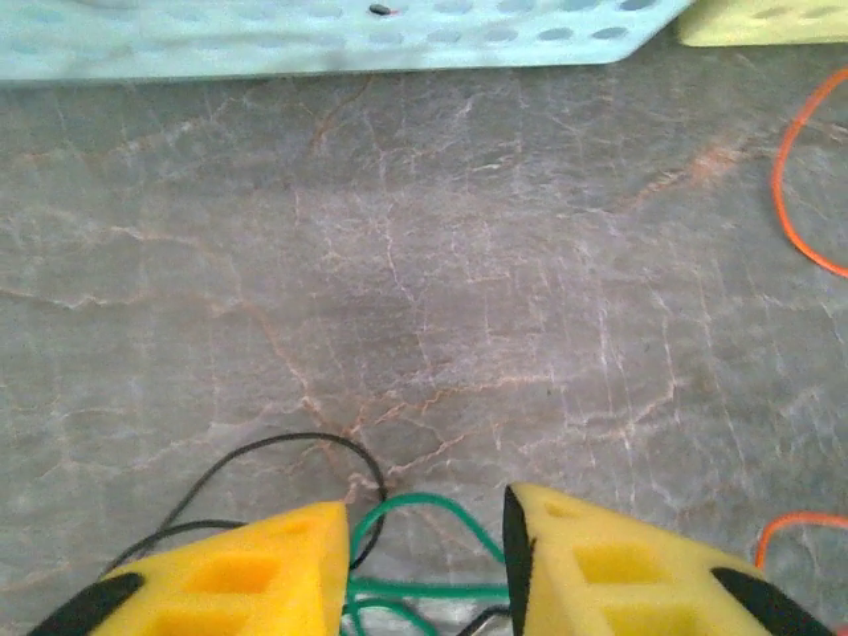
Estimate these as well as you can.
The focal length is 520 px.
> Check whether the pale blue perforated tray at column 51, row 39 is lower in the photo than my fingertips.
No.
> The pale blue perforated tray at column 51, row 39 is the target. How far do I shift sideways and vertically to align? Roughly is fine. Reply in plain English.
86 millimetres to the left and 78 millimetres up to line up with the pale blue perforated tray.
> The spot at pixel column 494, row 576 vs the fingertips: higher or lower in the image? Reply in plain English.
The spot at pixel column 494, row 576 is lower in the image.
